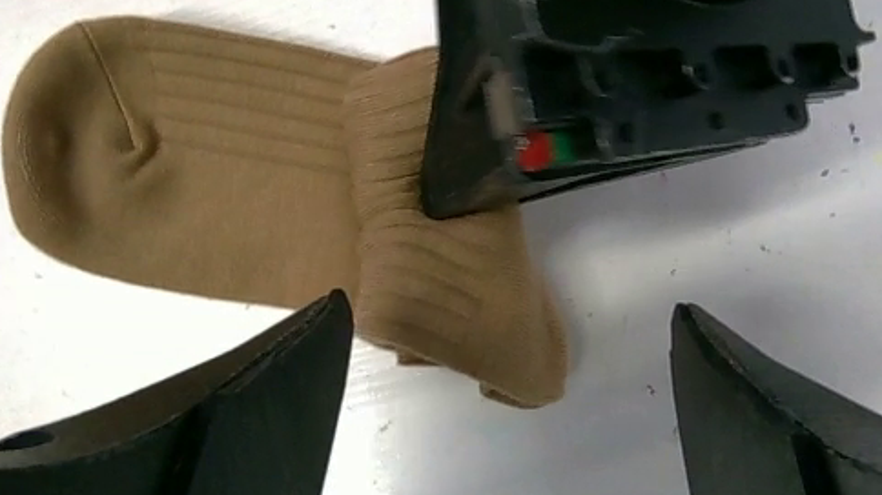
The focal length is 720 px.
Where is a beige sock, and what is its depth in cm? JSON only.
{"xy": [179, 155], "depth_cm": 20.5}
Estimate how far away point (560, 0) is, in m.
0.099
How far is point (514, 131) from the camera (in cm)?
10.5
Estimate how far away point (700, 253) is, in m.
0.219
